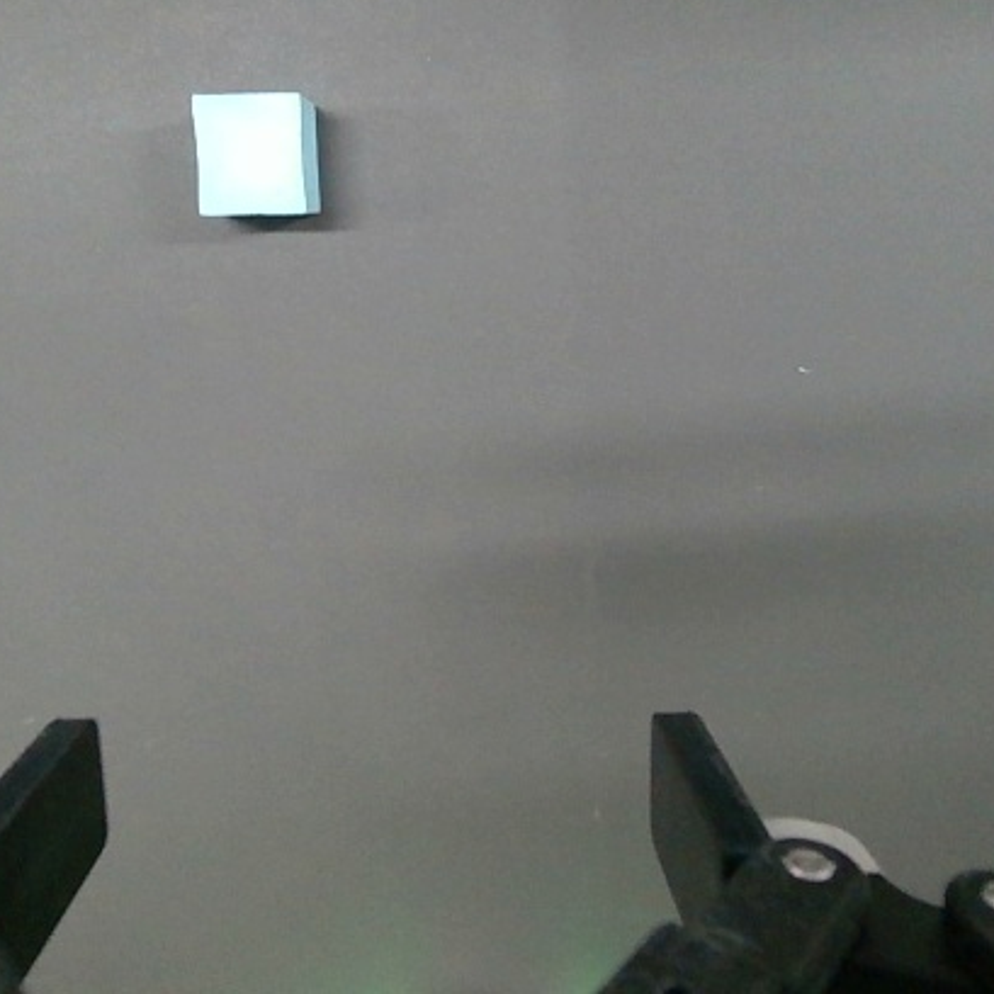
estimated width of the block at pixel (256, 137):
6 centimetres.
